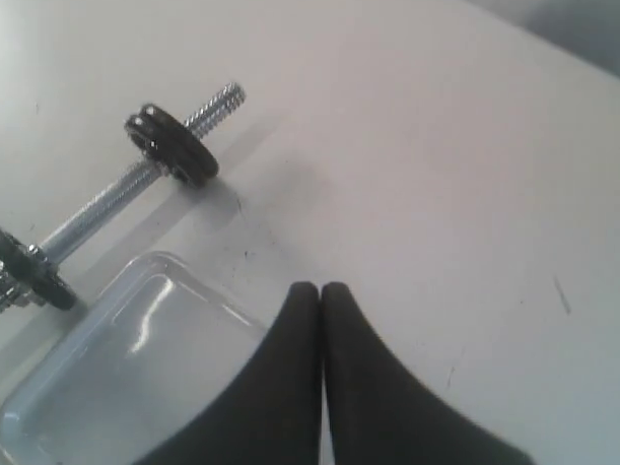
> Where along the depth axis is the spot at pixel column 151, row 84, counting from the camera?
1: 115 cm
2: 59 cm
2
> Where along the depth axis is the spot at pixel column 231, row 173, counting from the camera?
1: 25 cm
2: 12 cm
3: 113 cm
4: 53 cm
4
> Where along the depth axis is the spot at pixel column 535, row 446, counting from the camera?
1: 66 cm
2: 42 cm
2
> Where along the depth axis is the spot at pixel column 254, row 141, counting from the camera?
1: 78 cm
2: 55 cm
2
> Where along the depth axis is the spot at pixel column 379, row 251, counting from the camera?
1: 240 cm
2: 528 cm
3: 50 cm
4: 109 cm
3
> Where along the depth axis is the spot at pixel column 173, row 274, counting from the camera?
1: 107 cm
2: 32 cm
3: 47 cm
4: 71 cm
3
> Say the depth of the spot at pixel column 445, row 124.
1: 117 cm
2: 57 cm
2
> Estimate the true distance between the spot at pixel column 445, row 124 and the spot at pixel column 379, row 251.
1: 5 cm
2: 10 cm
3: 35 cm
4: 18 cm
4
